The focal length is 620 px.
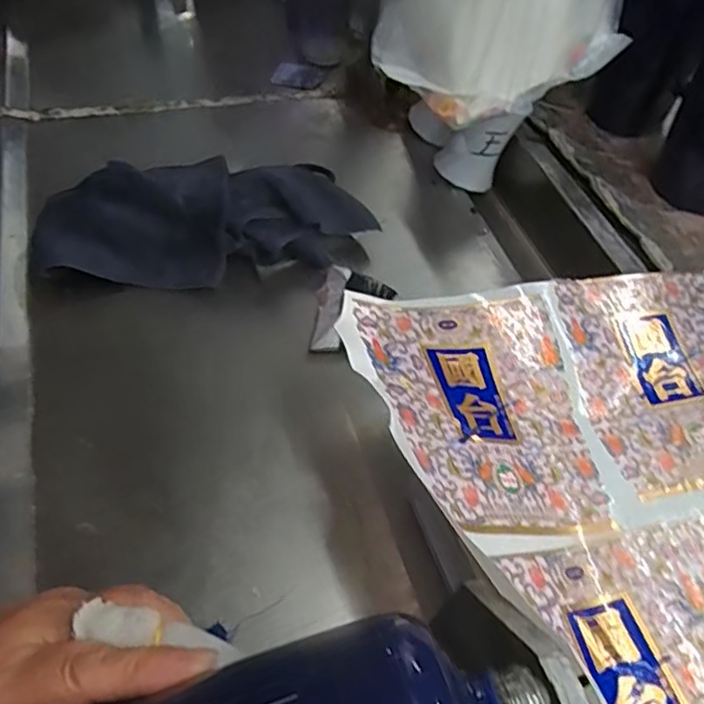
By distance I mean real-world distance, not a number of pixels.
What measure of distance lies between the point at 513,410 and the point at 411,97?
41.0 cm

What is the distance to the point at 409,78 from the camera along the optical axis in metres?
0.342

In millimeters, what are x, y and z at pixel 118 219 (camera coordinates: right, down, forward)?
(-178, -101, 469)

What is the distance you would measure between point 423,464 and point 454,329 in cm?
11.2

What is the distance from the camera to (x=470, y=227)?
0.557 metres

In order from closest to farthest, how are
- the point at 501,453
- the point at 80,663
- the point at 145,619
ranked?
the point at 80,663, the point at 145,619, the point at 501,453

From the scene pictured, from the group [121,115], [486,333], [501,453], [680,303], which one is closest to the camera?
[501,453]

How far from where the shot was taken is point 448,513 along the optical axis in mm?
278

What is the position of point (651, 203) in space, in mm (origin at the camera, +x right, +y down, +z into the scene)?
(266, -132, 548)

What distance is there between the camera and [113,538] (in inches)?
13.69

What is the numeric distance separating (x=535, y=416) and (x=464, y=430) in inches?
2.24

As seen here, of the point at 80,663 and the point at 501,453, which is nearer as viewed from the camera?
the point at 80,663

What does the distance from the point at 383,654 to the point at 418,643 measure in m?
0.016

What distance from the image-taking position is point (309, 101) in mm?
660

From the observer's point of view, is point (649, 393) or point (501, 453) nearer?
point (501, 453)

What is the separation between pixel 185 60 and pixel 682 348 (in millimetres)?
756

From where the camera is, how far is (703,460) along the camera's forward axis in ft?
1.185

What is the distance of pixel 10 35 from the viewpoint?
0.781 metres

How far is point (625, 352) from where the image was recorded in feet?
1.298

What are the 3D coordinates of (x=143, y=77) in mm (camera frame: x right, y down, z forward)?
(-295, -387, 869)

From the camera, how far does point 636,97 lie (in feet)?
1.969

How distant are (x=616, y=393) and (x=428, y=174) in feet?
1.015

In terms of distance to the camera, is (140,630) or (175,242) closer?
(140,630)
